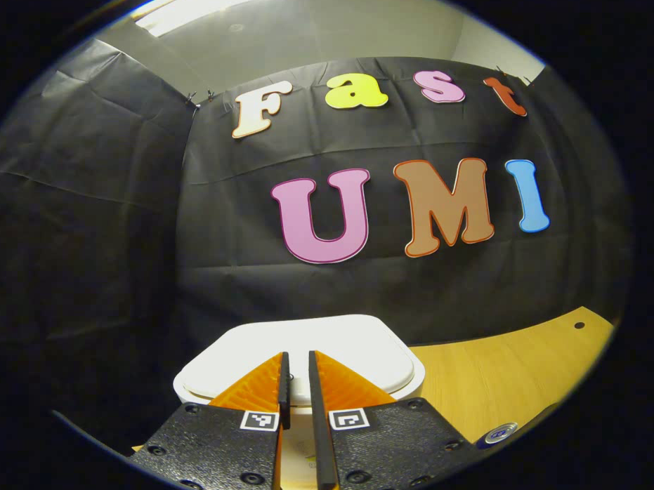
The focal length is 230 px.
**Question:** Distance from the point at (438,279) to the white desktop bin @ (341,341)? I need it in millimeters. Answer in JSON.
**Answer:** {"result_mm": 508}

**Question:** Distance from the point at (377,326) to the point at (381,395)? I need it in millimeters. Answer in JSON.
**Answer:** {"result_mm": 177}

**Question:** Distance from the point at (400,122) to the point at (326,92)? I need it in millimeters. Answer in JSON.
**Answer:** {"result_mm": 312}

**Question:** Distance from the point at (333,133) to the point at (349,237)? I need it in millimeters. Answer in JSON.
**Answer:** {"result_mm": 397}

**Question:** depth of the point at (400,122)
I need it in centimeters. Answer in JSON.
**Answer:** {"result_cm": 60.9}

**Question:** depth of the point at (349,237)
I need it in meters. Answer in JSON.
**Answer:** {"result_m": 0.653}

